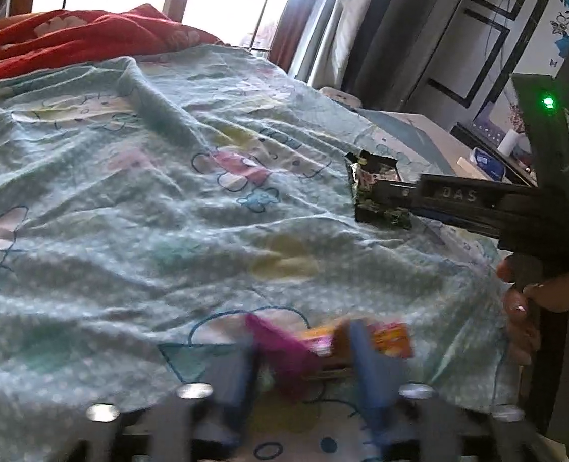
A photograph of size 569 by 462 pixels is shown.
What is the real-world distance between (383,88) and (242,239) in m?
2.410

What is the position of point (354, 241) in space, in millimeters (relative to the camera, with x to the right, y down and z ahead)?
(41, 6, 181)

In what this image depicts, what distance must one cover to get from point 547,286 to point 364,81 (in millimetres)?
2368

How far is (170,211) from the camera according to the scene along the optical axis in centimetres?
16.1

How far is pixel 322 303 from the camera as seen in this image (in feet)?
0.482

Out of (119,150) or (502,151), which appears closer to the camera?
(119,150)

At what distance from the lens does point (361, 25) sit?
1.659 m

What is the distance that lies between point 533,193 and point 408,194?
92 millimetres

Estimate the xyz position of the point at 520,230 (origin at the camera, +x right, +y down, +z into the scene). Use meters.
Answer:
(0.112, -0.003, 0.118)

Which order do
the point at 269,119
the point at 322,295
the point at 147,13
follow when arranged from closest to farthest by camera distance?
1. the point at 322,295
2. the point at 269,119
3. the point at 147,13

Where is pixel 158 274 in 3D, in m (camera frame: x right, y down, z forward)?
(-0.057, 0.018, 0.131)

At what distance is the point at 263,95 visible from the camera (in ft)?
1.152

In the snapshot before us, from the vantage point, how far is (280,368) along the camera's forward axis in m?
0.101

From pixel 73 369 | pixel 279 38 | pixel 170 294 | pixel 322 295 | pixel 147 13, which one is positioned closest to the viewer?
pixel 73 369

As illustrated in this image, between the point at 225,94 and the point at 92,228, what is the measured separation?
0.790 ft

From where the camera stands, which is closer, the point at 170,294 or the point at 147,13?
the point at 170,294

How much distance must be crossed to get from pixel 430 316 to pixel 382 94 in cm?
240.4

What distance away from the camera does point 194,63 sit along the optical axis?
37.6cm

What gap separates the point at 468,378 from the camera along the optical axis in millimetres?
134

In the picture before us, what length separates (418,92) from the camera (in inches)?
84.76

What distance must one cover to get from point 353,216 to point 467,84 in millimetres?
2520

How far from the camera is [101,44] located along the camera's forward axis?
1.024ft

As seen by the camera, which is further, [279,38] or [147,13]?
[279,38]
